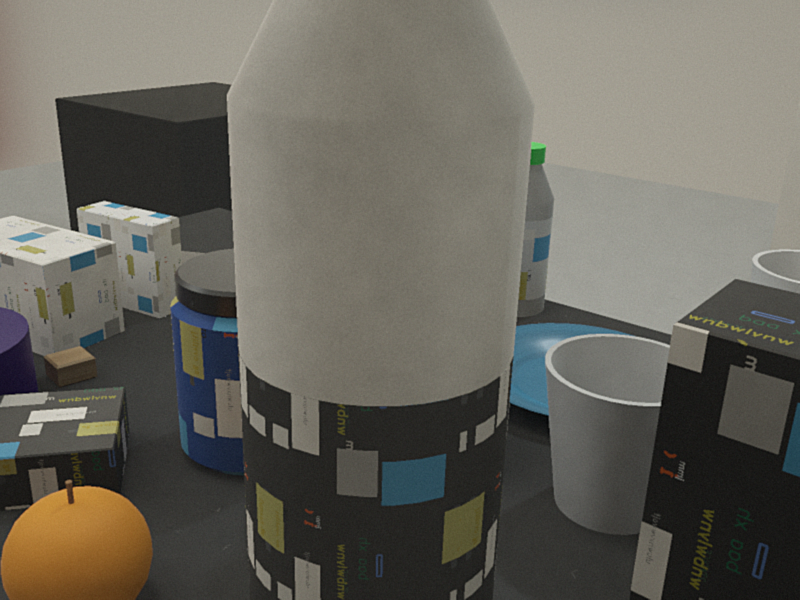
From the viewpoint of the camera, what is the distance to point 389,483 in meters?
0.240

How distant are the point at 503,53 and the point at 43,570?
26.4 centimetres

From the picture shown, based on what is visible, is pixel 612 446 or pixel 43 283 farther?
pixel 43 283

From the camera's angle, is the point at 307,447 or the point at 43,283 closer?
the point at 307,447

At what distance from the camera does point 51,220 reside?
13.127 ft

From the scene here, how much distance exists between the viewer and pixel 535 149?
660 millimetres

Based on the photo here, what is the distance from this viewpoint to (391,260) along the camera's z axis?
8.49 inches

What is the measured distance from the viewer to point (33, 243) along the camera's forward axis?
61.4 cm

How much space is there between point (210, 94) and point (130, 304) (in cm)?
220.9

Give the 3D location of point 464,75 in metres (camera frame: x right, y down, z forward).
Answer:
(0.016, -0.056, 0.210)

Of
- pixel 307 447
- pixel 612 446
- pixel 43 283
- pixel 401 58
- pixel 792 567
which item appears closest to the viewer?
pixel 401 58

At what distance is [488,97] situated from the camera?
0.700 feet

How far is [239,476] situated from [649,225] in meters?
4.003

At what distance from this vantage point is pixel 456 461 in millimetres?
246

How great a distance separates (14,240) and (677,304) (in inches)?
114.83

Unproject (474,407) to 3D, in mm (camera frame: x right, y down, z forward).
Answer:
(22, 31, 244)

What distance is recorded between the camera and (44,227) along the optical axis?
0.651 metres
